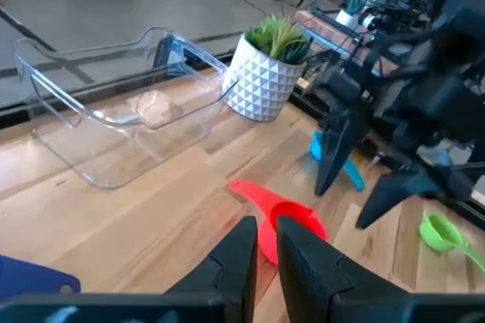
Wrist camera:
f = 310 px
To reach the red cup, the basket @ (x=115, y=125) would have to move horizontally in the image, toward the right.
Considering only the image's vertical axis, the way the basket @ (x=115, y=125) lies from the red cup is up.
